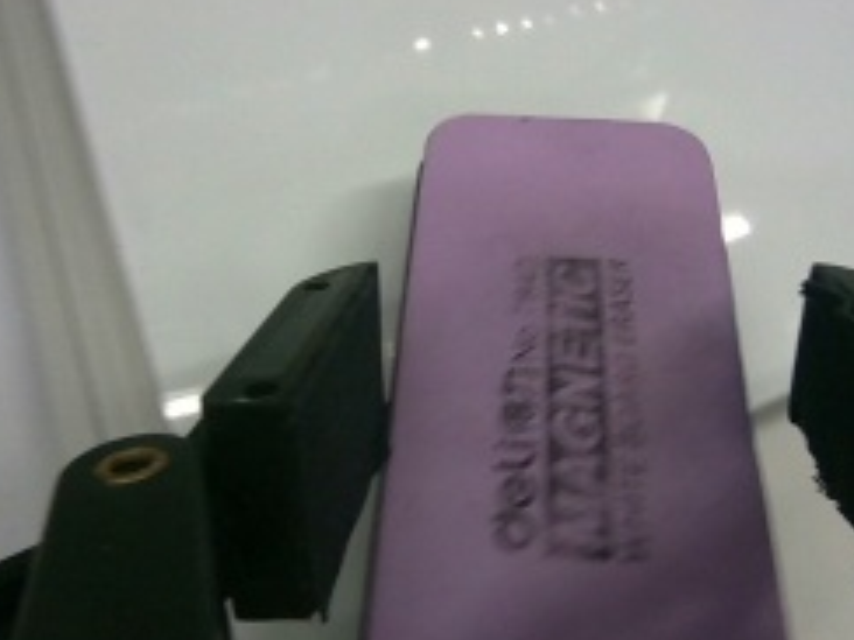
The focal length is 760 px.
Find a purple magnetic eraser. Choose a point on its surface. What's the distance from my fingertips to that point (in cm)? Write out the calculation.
Where the fingertips would meet: pixel (586, 344), depth ~ 11.4 cm
Purple magnetic eraser: pixel (575, 589), depth ~ 8.5 cm
Forward = object depth - fingertip depth = 8.5 - 11.4 = -2.9 cm
Right of the fingertips ~ -0.4 cm
Down from the fingertips ~ 2.6 cm
Straight-line distance = sqrt(forward**2 + right**2 + down**2) = sqrt((-2.9)**2 + (-0.4)**2 + 2.6**2) = 3.9 cm
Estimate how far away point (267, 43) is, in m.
0.178
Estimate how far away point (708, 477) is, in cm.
9.3
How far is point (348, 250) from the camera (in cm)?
15.6
